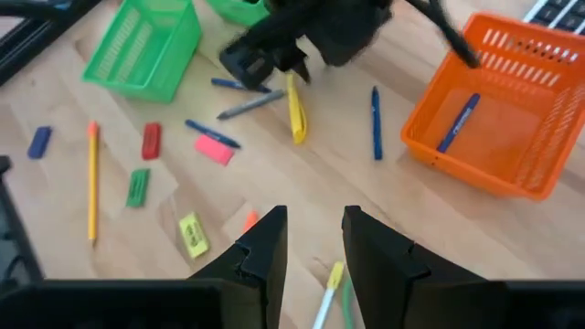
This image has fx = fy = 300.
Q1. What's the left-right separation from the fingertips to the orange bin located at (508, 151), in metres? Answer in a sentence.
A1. Relative to the jaws, the side-to-side position of the orange bin located at (508, 151) is 0.197 metres to the right.

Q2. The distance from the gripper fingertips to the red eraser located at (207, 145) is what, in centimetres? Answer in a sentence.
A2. Right now, the red eraser located at (207, 145) is 28.1 centimetres from the gripper tips.

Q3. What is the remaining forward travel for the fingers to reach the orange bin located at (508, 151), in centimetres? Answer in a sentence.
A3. Along where the gripper points, the separation between its tips and the orange bin located at (508, 151) is 17.2 centimetres.

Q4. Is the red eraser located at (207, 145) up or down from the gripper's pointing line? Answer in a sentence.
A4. To aim directly at the red eraser located at (207, 145), the end effector must shift, in its own frame, down.

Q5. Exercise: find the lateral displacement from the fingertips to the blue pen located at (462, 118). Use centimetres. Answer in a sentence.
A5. The off-center distance of the blue pen located at (462, 118) from the gripper centerline is 16.1 centimetres to the right.

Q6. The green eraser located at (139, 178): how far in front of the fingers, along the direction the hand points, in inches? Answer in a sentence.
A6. Looking down the gripper's axis, the fingertips are behind the green eraser located at (139, 178) by 9.6 inches.

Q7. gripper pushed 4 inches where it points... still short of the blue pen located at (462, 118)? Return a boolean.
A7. True

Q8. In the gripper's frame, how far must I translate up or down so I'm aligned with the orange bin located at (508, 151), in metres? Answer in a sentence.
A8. The up/down move of the end effector in its own frame that lines it up with the orange bin located at (508, 151) is 0.028 metres down.

